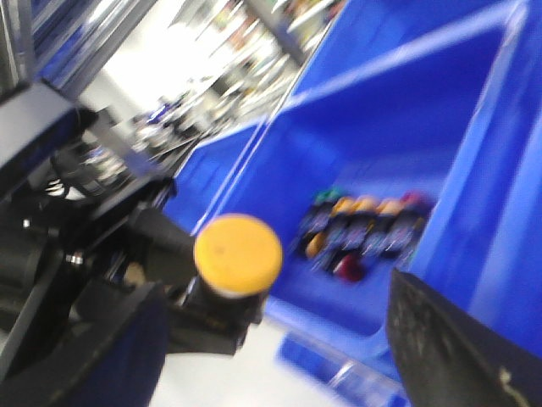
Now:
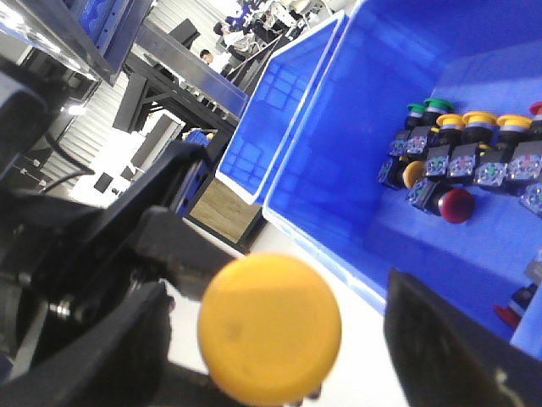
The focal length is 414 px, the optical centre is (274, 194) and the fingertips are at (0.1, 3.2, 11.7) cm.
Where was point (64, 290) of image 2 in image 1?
[77, 246]
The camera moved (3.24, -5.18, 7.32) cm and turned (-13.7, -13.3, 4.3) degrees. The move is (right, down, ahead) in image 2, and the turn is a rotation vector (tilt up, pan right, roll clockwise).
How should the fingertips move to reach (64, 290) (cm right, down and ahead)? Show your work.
In image 1: (77, 246)
Lens distortion: small
With the camera's turn undone = (77, 246) rotated by (13.7, 13.3, -4.3) degrees = (186, 156)
Parallax in y = 156 - 290 = -134 px
Pixels from centre = 156 - 194 = -38 px
Depth = (focal length × move down - pixels from centre × move ahead) / parallax = (414 × (-5.18) - (-38) × 7.32) / (-134) = (-2144.52 - (-278.16)) / (-134) = -1866.36 / (-134) = 13.9 cm
Right of the camera = (x - centre x) × depth / focal length = (64 - 274) × 13.9 / 414 = -7.1 cm
Down from the camera = (y - centre y) × depth / focal length = (290 - 194) × 13.9 / 414 = 3.2 cm
Offset = (right, down, depth) - fingertips = (-7.1, 3.2, 13.9) - (0.1, 3.2, 11.7) = (-7.2, 0.0, 2.2) cm
If I closed now, would that point be between the fingertips? no
